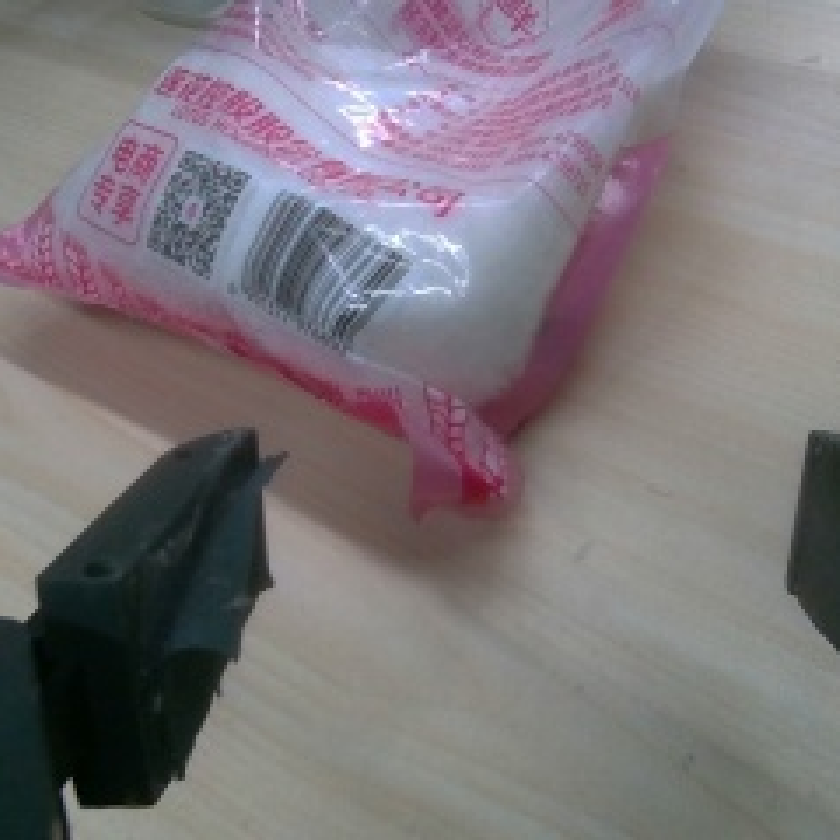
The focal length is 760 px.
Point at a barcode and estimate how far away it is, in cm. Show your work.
Pixel: (320, 274)
Opposite edges: (291, 321), (349, 221)
Size in the image = √((349 − 291)² + (321 − 221)²) = 116 px
Actual size ≈ 2.1 cm
Distance from the camera = focal length × actual size ÷ size in the image = 760 × 2.1 ÷ 116 = 13.8 cm
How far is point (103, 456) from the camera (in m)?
0.172
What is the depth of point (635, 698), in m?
0.130
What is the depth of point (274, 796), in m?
0.128
